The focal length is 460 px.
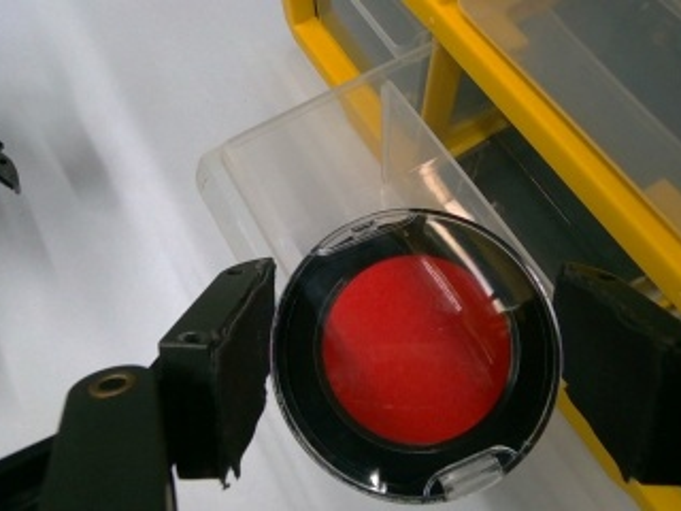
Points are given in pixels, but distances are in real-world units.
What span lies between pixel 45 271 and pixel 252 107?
0.495 feet

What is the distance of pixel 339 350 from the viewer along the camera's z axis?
8.2 centimetres

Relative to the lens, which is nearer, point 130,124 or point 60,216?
point 60,216

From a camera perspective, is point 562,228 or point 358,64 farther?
point 358,64

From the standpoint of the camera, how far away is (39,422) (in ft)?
0.757

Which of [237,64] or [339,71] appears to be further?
[237,64]

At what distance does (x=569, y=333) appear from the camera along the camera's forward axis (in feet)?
0.285

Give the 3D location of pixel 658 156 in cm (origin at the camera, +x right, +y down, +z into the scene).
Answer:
(8.7, -2.7, 12.1)

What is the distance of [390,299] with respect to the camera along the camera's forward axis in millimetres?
84

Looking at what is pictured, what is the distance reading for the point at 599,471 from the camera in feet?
0.683

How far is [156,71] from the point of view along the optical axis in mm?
309

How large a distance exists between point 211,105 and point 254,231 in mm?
177

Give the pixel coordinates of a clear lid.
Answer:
(418, 352)

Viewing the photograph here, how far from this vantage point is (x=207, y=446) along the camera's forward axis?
67 mm

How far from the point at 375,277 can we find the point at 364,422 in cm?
2.5

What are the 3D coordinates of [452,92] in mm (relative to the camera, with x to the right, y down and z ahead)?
(51, -75, 209)

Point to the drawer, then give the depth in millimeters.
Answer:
(311, 169), 264 millimeters

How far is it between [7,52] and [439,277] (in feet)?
1.191

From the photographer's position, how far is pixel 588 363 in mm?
80
